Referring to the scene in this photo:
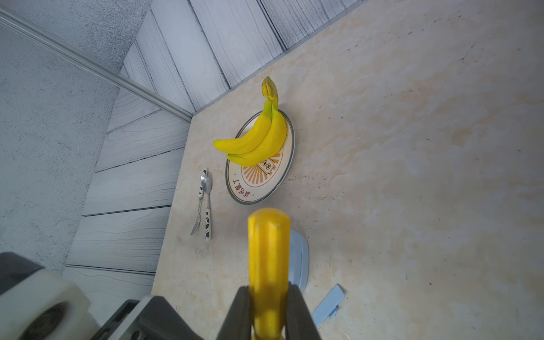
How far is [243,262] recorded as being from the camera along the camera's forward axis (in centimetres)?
37.6

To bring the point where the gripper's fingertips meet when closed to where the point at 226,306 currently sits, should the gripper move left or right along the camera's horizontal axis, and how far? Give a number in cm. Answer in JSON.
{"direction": "left", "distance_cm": 8.4}

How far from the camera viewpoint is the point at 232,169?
17.72 inches

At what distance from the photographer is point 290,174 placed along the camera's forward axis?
1.158 feet

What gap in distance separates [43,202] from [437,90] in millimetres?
869

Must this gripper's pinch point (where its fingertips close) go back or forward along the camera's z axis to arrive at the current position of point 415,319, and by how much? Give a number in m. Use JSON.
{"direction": "forward", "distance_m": 0.102}

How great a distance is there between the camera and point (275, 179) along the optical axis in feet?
1.17

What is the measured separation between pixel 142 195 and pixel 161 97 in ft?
1.13

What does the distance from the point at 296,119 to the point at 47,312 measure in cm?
37.3

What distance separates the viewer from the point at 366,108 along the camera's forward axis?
0.952ft

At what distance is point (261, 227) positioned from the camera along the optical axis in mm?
73

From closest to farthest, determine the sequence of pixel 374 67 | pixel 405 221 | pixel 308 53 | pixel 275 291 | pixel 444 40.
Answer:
pixel 275 291, pixel 405 221, pixel 444 40, pixel 374 67, pixel 308 53

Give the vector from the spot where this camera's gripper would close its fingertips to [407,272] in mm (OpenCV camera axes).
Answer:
(154, 44, 116)

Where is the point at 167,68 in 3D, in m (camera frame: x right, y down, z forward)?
(-0.313, -0.324, 0.591)

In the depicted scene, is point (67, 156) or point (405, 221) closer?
point (405, 221)

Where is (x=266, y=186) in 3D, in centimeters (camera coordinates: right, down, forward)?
(-0.4, 1.1, 36.9)

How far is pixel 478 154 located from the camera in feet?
0.65

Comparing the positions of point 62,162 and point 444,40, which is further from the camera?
point 62,162

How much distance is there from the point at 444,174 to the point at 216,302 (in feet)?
1.42

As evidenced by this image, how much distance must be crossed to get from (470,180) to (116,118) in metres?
0.86

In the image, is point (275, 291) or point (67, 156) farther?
point (67, 156)

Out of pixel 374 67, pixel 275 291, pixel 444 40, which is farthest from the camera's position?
pixel 374 67

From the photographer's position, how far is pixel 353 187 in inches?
10.77

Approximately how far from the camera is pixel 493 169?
188 mm

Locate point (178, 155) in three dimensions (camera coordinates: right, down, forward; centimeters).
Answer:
(-36.1, -9.1, 75.8)

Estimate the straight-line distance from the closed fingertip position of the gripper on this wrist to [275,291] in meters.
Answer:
0.02

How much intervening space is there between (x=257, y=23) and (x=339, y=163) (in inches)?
14.50
